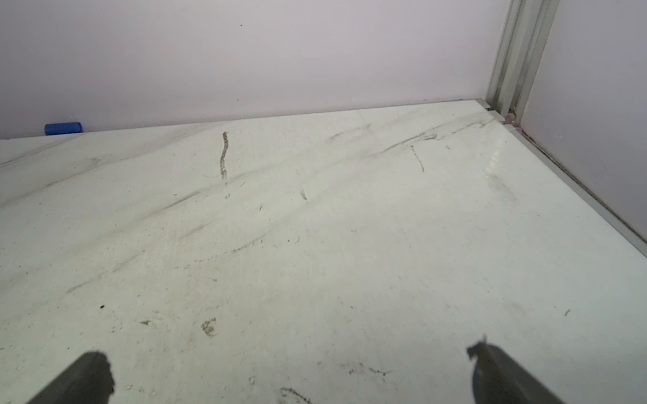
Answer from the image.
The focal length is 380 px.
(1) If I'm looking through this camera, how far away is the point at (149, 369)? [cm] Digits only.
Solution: 20.2
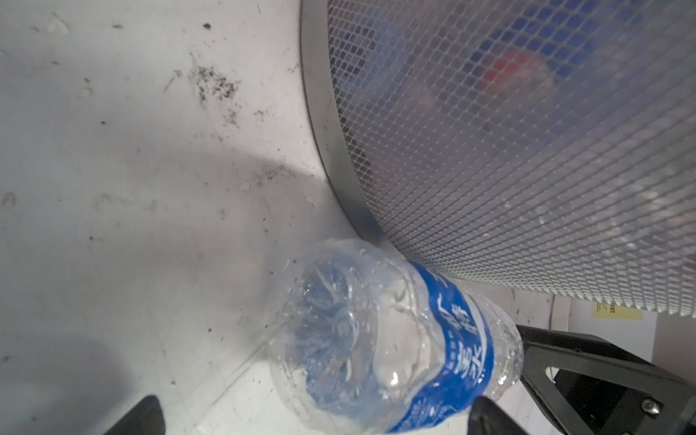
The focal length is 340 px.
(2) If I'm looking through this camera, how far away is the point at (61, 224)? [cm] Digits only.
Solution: 8.6
